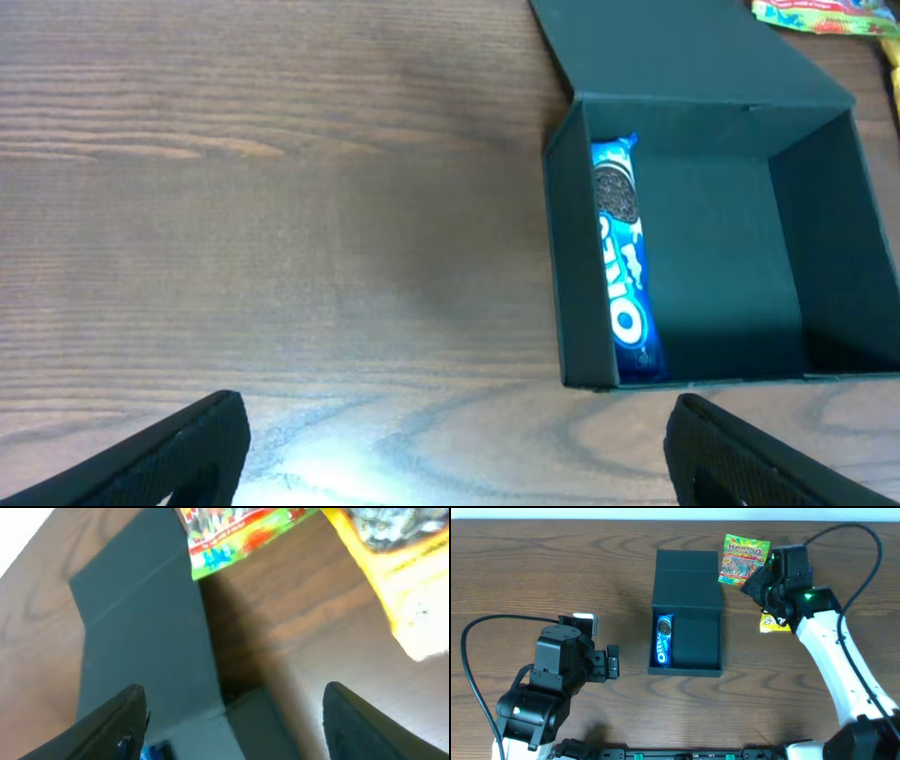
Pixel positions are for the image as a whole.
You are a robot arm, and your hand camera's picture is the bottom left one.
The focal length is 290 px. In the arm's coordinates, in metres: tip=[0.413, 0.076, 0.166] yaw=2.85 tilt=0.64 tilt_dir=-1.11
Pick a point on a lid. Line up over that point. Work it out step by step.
Lid: pixel (147, 628)
Where the gripper would land: (322, 645)
Offset right in the picture ≈ -0.174 m
Offset up in the picture ≈ 0.012 m
Picture right, in the arm's axes = (cos(yaw), sin(yaw)) = (cos(2.85), sin(2.85)) = (-0.958, 0.287)
Picture up, in the arm's axes = (-sin(yaw), cos(yaw)) = (-0.287, -0.958)
Move = offset right × picture right + offset up × picture up = -0.174 × (-0.958, 0.287) + 0.012 × (-0.287, -0.958) = (0.163, -0.061) m
Target = tip + move = (0.413, 0.076) + (0.163, -0.061) = (0.576, 0.015) m
Length of the move = √(0.163² + (-0.061)²) = 0.174 m
Already lined up (within 0.02 m)? 0.174 ≥ 0.02, so no
